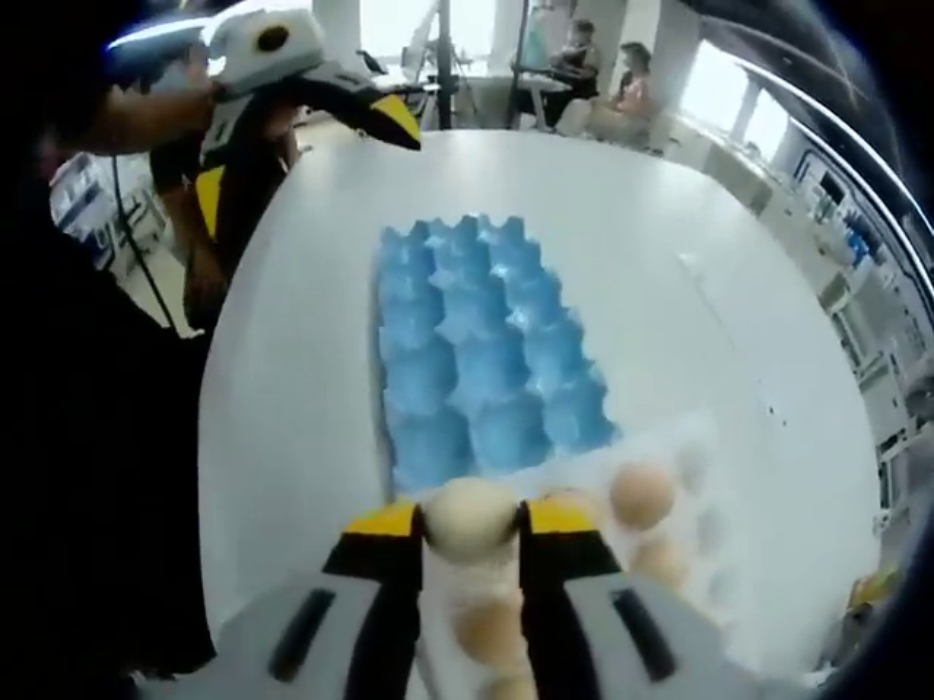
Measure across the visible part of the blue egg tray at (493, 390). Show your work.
True span: about 14.1 cm
Edges: (383, 363), (578, 323)
Apparent span = sqrt((578 - 383)^2 + (363 - 323)^2) = 199 px
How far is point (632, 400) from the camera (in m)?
0.22
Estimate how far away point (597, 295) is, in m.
0.28
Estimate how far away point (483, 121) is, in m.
1.63
